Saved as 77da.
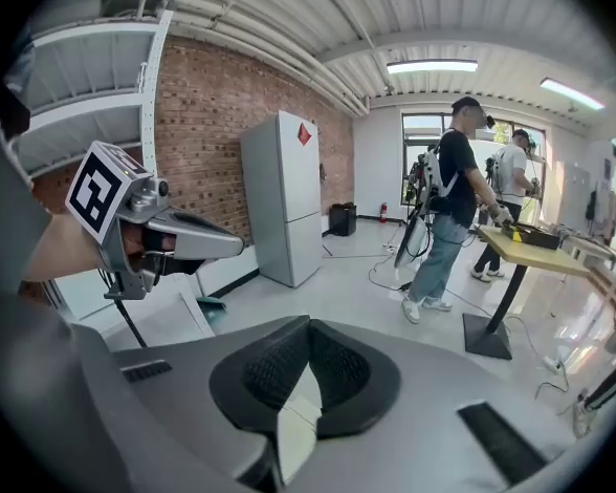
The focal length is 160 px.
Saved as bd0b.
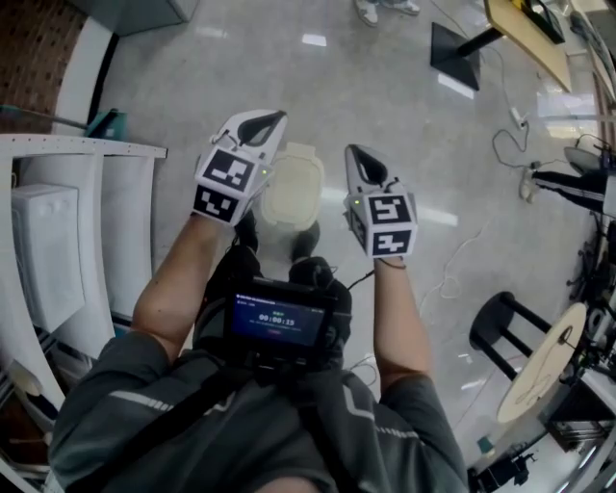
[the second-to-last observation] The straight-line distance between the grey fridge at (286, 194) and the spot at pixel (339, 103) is 2.65m.
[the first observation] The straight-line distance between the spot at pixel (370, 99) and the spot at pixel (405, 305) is 4.01m.
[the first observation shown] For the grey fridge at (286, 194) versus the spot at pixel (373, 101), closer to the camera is the grey fridge at (286, 194).
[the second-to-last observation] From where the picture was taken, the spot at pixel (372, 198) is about 3.55m away.
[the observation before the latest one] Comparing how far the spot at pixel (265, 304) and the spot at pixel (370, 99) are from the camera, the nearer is the spot at pixel (265, 304).
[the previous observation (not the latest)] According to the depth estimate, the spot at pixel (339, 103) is 2.27m from the camera.
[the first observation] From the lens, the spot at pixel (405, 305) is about 1.07m away.
